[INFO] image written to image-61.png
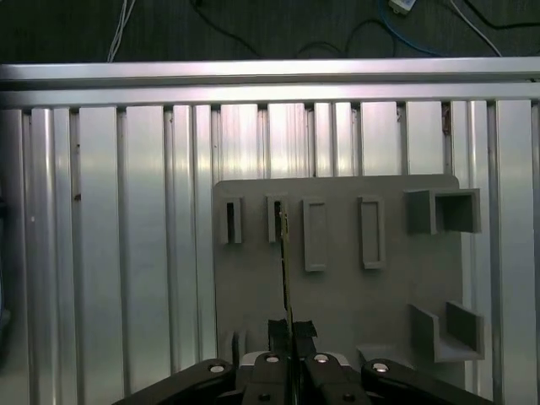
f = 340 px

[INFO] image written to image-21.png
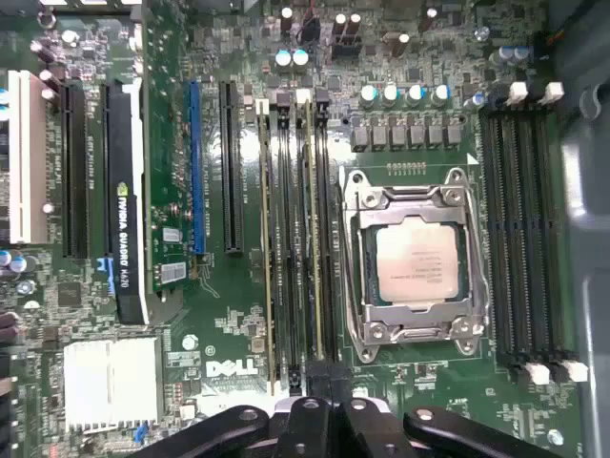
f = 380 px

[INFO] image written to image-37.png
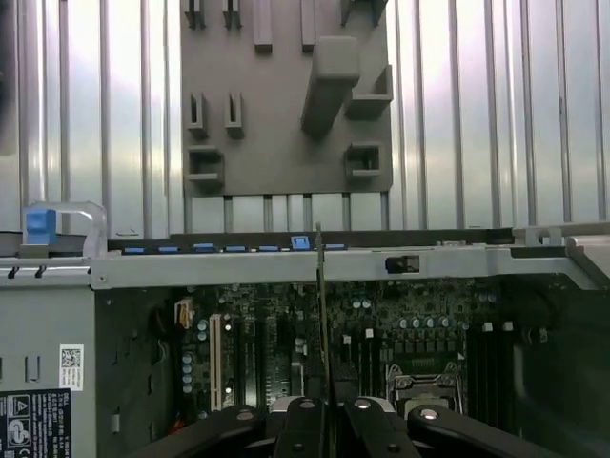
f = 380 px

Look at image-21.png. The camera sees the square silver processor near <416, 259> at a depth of eight inches.
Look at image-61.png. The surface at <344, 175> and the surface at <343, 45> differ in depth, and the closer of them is the surface at <344, 175>.
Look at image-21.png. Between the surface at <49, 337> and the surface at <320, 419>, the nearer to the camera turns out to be the surface at <320, 419>.
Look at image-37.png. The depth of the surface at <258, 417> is four inches.
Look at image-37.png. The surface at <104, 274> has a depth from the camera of eight inches.
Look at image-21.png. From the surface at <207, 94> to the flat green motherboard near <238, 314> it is five inches.
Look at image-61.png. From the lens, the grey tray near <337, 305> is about eleven inches away.
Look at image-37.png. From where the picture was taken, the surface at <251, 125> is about fifteen inches away.
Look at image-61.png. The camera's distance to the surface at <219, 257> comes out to eleven inches.
